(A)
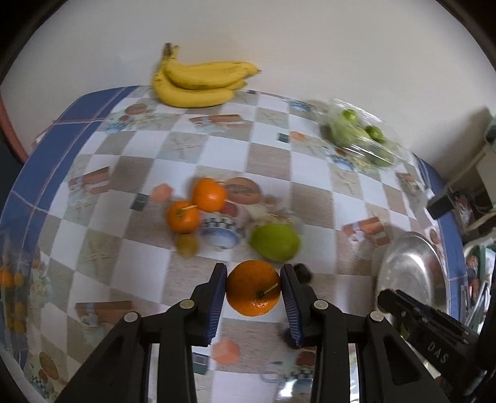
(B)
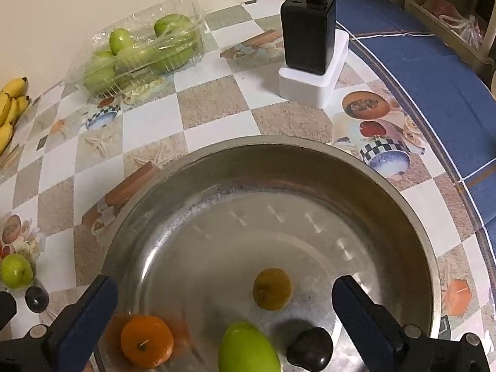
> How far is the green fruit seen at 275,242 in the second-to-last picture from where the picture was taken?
approximately 19.1 centimetres
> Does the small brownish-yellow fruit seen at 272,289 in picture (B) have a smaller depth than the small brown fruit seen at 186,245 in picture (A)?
yes
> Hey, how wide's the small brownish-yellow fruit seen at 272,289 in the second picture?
approximately 2.5 centimetres
